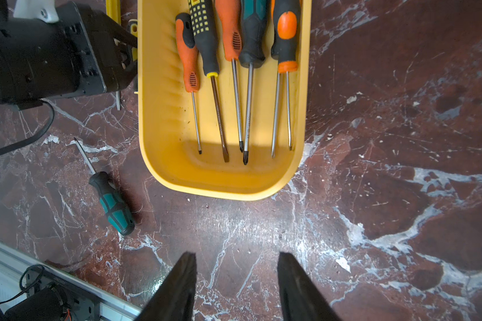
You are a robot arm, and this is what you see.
**Question:** sideways and vertical correction to aim the gripper at the green-handled screwdriver at column 254, row 34?
**Answer:** right: 18 mm and up: 96 mm

**Question:** How far would the fingers have to move in a straight line to touch the teal-handled screwdriver at column 116, row 209?
**Answer:** approx. 256 mm

**Question:** How far away does the green-handled screwdriver at column 254, row 34 sit from the point where this was shot?
**Answer:** approx. 198 mm

